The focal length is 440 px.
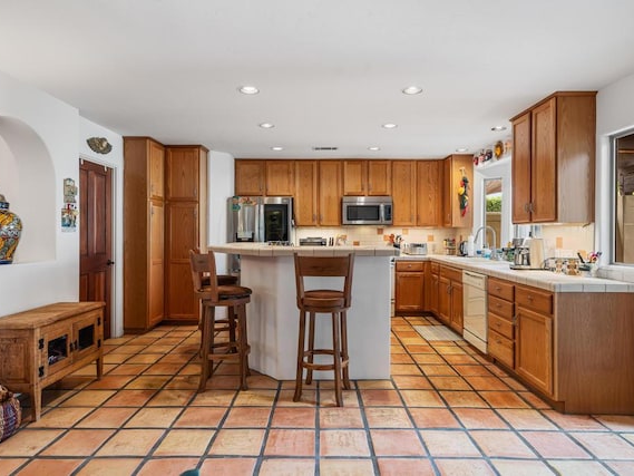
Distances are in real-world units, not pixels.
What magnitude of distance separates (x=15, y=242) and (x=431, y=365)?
3.43 m

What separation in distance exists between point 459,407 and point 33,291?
10.4ft

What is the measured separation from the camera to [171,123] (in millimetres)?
4443

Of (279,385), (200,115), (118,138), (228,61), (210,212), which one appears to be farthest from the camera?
(210,212)

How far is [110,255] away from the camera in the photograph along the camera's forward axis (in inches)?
193

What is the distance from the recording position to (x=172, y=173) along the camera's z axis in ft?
18.3

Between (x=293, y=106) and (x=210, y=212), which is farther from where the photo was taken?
(x=210, y=212)

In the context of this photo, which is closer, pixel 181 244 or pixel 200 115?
pixel 200 115

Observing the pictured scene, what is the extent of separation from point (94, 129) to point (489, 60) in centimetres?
375

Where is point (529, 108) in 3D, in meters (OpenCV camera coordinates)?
(1.87, -1.14, 3.85)

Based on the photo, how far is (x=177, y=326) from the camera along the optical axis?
5.54 meters

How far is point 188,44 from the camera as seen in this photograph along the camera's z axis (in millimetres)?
2587

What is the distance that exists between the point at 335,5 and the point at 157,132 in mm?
3276

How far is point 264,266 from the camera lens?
363cm

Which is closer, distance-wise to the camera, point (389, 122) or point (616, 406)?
point (616, 406)

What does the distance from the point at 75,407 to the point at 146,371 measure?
77 cm

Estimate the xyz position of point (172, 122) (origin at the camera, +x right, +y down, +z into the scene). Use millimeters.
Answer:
(-1440, -1153, 4400)

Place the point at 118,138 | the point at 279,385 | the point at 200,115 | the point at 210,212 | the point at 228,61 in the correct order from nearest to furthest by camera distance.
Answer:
1. the point at 228,61
2. the point at 279,385
3. the point at 200,115
4. the point at 118,138
5. the point at 210,212

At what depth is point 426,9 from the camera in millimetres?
2166

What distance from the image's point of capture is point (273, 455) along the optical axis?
2.35 metres

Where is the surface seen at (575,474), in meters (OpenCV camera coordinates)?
(1.28, 1.17, 2.17)

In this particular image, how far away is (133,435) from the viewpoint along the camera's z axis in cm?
260

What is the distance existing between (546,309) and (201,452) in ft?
7.80
